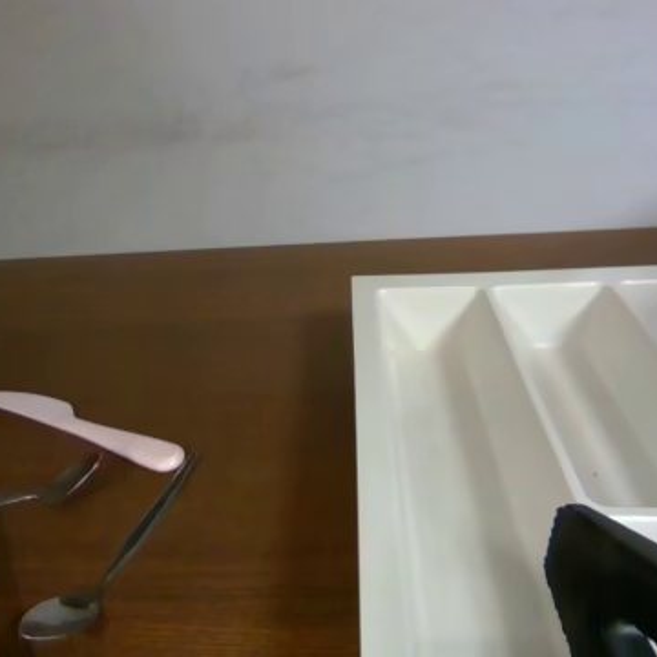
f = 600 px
From the camera's perspective, does the pale pink plastic knife at (150, 453) sit right or left of the hand? -> Left
Please indicate whether the grey metal spoon at (61, 617) is to the right or left of the gripper jaws in the image. -> Left
Picture the gripper moving 3.8 inches forward the way it points: would its fingertips end up past the pale pink plastic knife at (150, 453)? Yes or no? -> No
